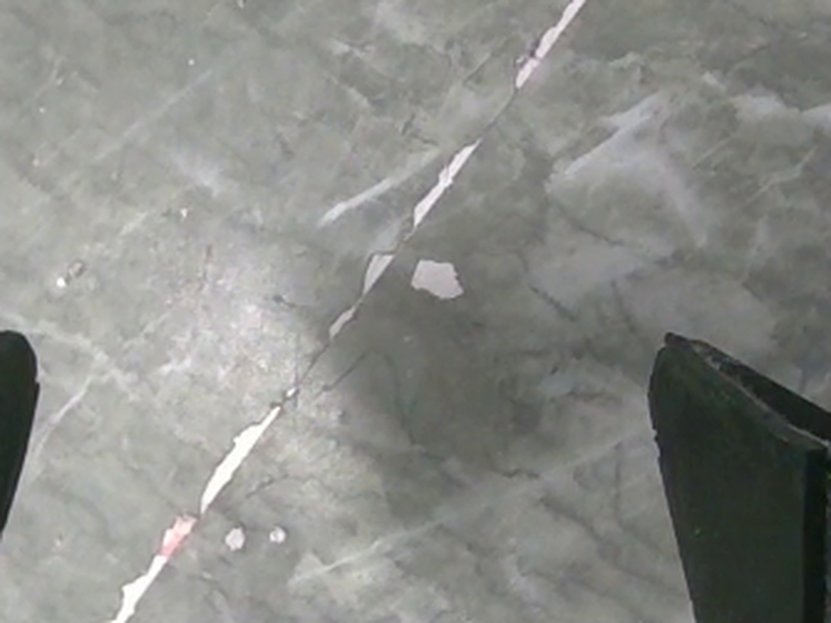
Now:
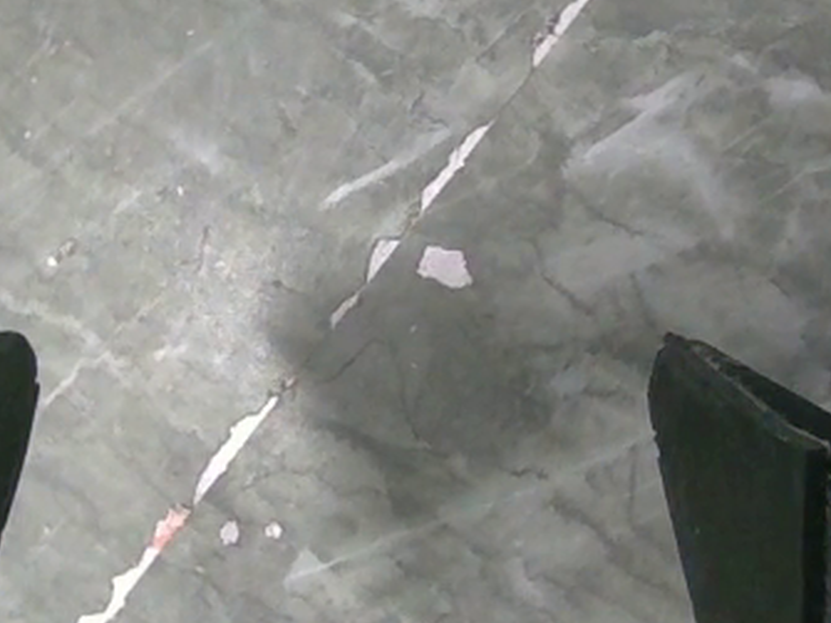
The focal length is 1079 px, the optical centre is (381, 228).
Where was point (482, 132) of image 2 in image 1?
[469, 151]
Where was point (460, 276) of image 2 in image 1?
[451, 288]
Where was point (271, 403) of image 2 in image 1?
[273, 413]
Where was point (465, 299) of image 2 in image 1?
[455, 309]
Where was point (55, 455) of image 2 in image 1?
[65, 468]
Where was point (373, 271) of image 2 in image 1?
[368, 285]
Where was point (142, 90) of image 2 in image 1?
[146, 117]
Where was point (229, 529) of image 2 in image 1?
[235, 536]
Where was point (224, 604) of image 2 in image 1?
[231, 608]
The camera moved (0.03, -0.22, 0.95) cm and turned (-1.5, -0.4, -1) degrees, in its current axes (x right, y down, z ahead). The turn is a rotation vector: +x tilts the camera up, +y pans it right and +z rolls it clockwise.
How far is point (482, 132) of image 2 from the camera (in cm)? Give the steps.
Same point in image 1: (469, 151)
Lens distortion: small
Corrected for the turn = (469, 151) rotated by (1.5, 0.4, 1) degrees = (478, 124)
Shift in y = 124 - 132 = -8 px, too small to triangulate
Depth by eye ≈ 16.5 cm
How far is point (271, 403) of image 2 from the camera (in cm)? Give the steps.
Same point in image 1: (273, 413)
Lens distortion: small
Corrected for the turn = (273, 413) rotated by (1.5, 0.4, 1) degrees = (278, 382)
Shift in y = 382 - 403 = -21 px
Pixels from centre = 382 - 228 = 154 px
Depth = (focal length × move down - pixels from centre × move ahead) / shift = (1079 × (-0.22) - 154 × 0.95) / (-21) = (-237.38 - 146.3) / (-21) = -383.68 / (-21) = 18.3 cm
